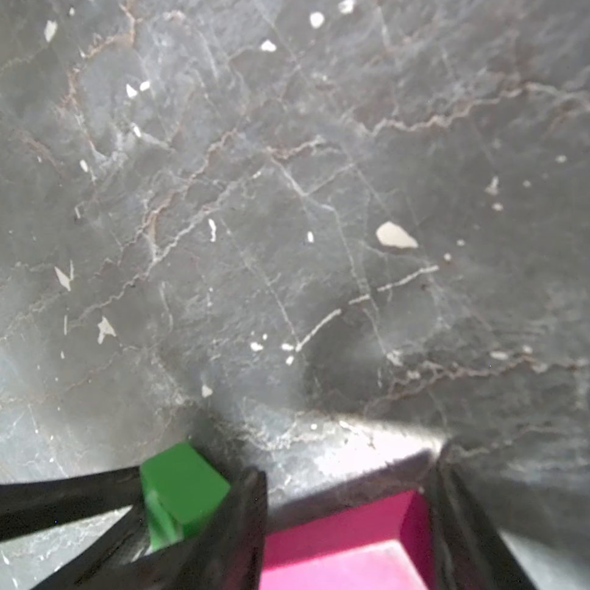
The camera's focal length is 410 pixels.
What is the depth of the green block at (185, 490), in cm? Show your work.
True size ≈ 2.3 cm
Opposite edges: (145, 505), (222, 477)
Size in the image = sqrt((222 - 145)^2 + (505 - 477)^2) = 82 px
Distance = focal length * true size / size in the image = 410 * 2.3 / 82 = 11.5 cm
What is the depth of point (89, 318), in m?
0.143
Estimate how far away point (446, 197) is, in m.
0.083
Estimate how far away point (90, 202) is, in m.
0.131
